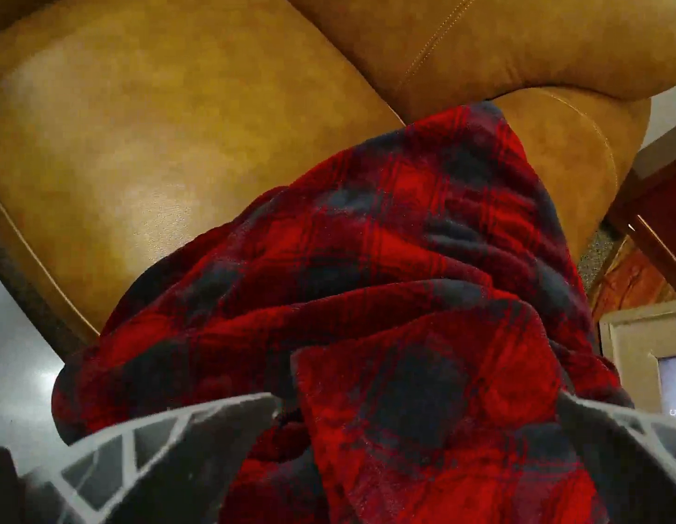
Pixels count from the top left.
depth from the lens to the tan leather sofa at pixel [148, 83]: 59 cm.
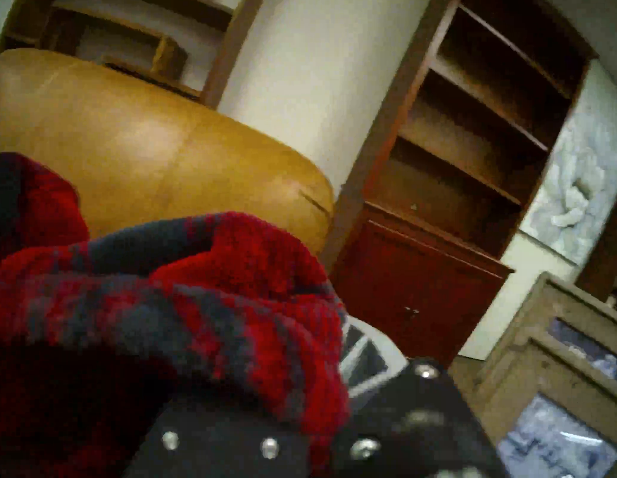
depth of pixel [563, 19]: 108 cm.
